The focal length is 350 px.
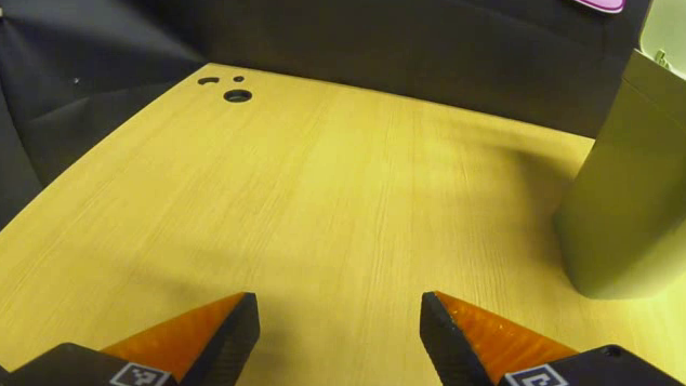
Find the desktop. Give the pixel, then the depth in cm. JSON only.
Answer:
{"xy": [315, 213], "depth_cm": 40.2}

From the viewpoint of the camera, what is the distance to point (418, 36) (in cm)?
52.1

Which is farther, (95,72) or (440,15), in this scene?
(95,72)

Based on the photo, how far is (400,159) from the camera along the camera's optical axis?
1.655 ft

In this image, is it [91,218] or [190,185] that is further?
[190,185]

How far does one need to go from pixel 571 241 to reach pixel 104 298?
534 millimetres

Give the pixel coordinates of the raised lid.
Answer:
(682, 13)

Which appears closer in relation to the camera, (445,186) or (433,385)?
(433,385)

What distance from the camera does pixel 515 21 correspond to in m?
0.45

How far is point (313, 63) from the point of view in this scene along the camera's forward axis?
0.61 metres

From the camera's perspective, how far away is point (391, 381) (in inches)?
10.23

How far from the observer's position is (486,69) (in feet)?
1.80

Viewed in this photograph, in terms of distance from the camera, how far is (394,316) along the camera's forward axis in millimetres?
313

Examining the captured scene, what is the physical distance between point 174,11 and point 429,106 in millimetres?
547

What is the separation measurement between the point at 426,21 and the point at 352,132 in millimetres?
248

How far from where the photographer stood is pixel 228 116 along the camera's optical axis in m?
0.53

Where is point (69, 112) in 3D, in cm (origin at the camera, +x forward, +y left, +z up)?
(54.6, 57.8, 16.6)

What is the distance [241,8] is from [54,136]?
1.641 ft

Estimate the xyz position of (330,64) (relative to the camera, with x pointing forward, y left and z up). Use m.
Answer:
(0.603, 0.023, 0.271)
